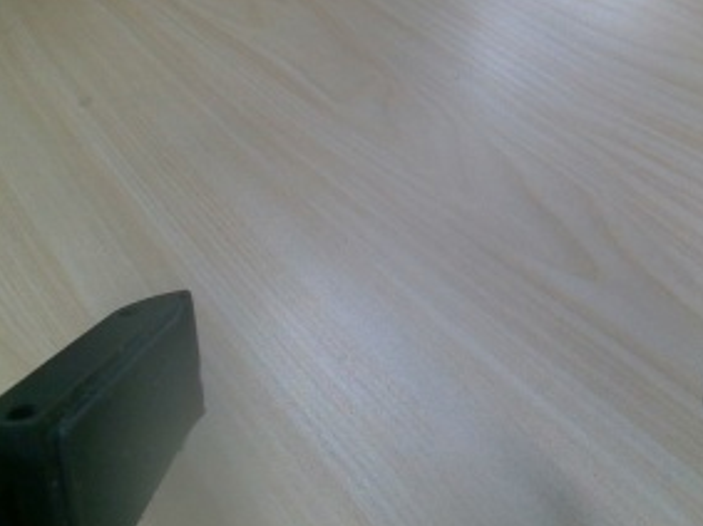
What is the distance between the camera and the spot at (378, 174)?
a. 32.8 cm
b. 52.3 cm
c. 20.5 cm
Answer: c.
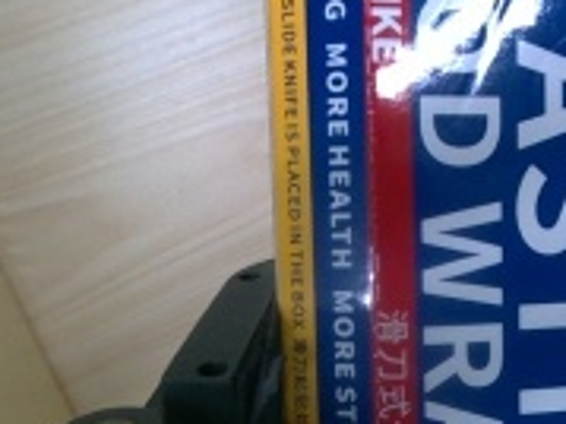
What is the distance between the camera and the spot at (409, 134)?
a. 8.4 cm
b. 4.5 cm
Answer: a.
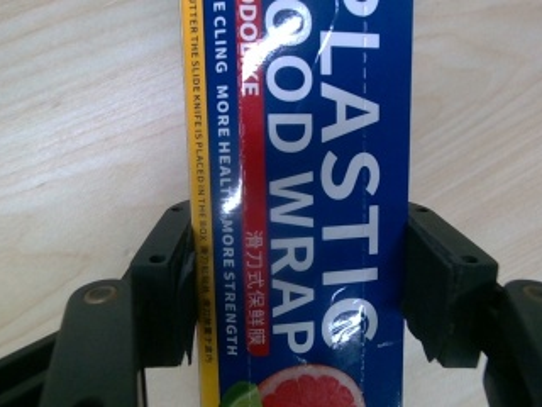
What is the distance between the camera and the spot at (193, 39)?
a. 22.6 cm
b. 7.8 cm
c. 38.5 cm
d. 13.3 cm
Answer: b.
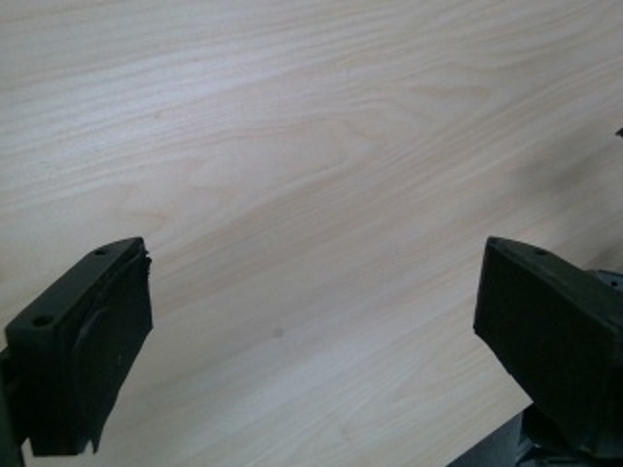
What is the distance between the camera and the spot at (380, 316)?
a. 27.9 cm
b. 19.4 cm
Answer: a.
